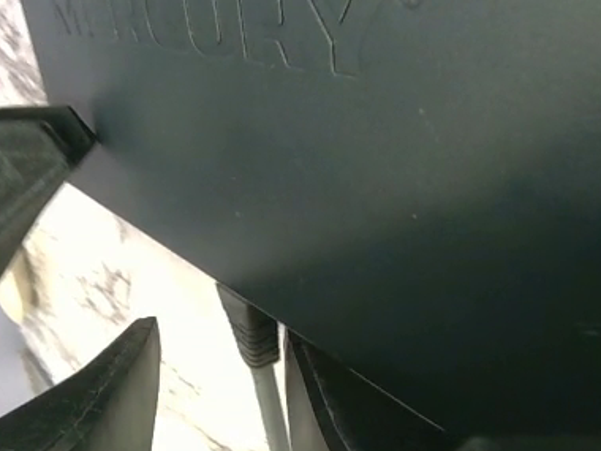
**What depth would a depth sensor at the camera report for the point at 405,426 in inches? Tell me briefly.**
Close to 3.3 inches.

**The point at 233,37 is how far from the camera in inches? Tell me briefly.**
Around 3.4 inches.

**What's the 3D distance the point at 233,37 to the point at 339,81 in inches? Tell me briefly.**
0.9 inches or so.

